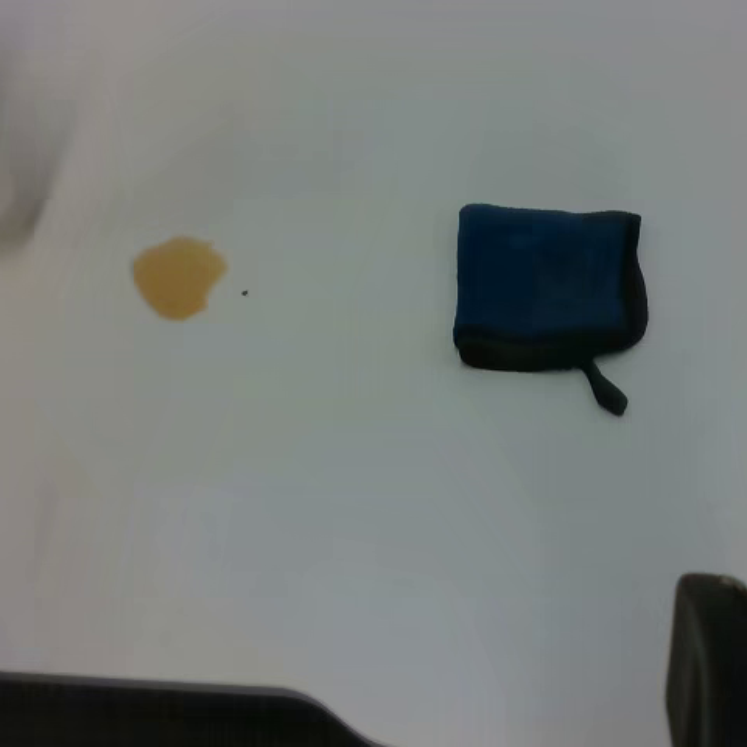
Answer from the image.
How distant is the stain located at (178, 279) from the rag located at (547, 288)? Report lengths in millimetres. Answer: 237 mm
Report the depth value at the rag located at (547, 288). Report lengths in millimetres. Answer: 568 mm
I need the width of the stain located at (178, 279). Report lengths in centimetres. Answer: 5.6 cm
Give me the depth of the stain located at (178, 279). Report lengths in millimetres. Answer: 613 mm
